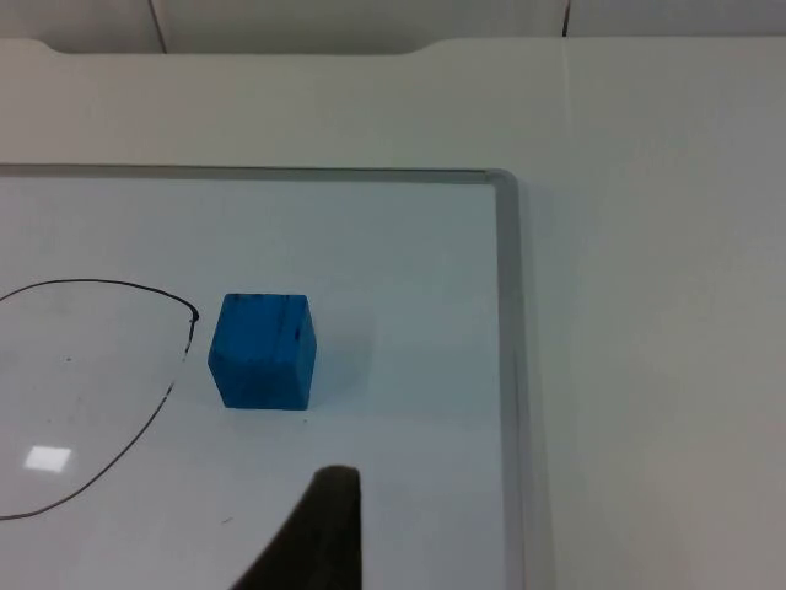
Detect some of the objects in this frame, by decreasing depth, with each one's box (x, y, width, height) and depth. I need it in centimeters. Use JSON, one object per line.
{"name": "whiteboard", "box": [0, 173, 521, 417], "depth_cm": 50.9}
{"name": "blue cube", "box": [209, 294, 108, 115], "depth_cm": 41.2}

